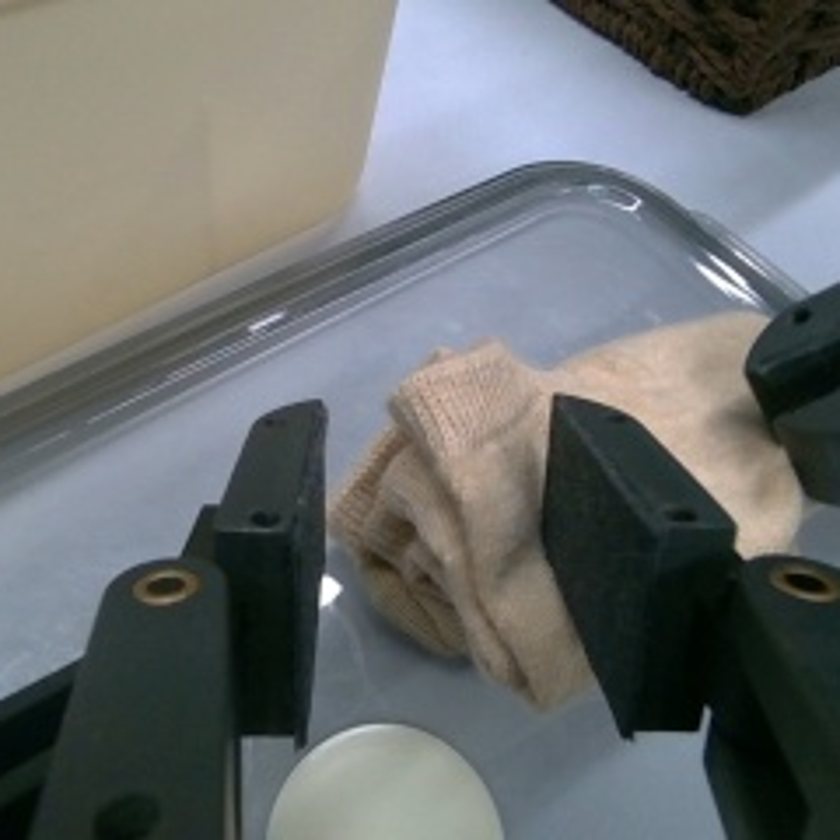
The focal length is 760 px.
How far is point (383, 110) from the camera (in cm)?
21.4
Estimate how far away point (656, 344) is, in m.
0.12
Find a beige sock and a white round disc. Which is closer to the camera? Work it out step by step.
Beige sock: at (435, 505), depth: about 9.5 cm
White round disc: at (379, 785), depth: about 11.5 cm
Compare the depths: 9.5 < 11.5
Answer: beige sock
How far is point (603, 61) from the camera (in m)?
0.24
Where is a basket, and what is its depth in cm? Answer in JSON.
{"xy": [736, 50], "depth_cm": 21.5}
